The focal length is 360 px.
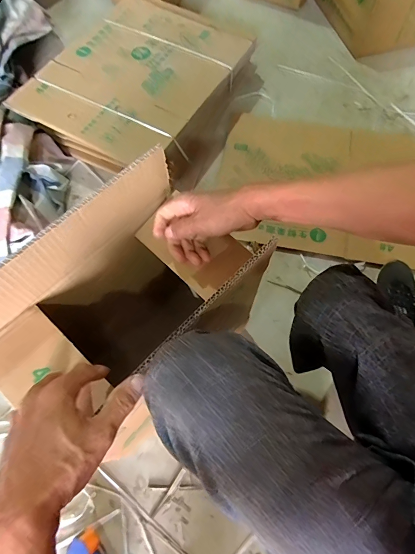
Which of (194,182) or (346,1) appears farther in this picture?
(346,1)

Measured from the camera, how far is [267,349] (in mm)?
789

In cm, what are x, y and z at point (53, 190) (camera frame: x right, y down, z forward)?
(-37.8, -21.1, 88.4)

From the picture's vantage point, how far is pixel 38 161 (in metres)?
0.875

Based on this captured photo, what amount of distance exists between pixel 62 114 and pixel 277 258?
62.5 centimetres

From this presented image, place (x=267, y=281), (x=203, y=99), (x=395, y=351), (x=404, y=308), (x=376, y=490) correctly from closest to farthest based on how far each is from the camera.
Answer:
(x=376, y=490) → (x=395, y=351) → (x=404, y=308) → (x=267, y=281) → (x=203, y=99)

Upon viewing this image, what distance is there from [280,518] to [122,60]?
1.060 m

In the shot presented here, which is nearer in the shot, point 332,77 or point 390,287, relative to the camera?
point 390,287

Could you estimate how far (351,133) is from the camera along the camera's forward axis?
102.5 centimetres

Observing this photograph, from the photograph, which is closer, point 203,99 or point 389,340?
point 389,340

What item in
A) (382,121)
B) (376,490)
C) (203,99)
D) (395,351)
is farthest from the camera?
(382,121)

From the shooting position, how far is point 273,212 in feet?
1.402

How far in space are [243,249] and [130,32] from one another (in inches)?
33.86

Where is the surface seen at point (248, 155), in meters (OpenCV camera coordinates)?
(0.118, -0.342, 1.005)

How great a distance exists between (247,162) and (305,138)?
19.1 cm

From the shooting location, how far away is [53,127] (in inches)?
33.76

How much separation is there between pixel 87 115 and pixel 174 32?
0.394 meters

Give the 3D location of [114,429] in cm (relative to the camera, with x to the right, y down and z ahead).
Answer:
(-8.1, 13.3, 31.2)

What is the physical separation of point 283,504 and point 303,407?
3.24 inches

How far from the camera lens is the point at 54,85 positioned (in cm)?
91.0

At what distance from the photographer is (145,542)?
641 millimetres

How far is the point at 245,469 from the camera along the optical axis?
0.284 m

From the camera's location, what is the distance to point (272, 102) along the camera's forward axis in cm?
109.4
